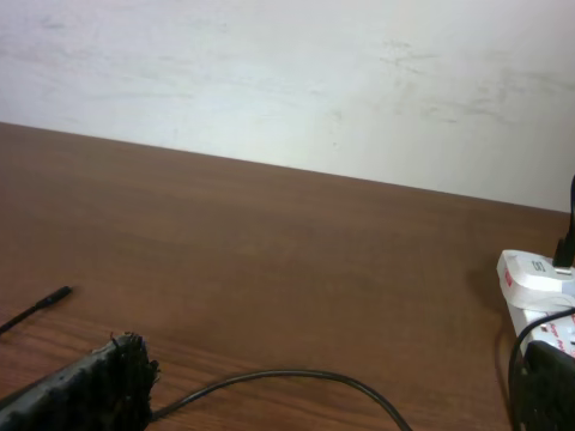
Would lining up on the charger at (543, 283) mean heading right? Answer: Yes
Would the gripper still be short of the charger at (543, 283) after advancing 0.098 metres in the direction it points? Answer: Yes
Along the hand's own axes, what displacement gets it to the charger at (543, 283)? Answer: 0.179 metres right, 0.125 metres down, 0.214 metres forward
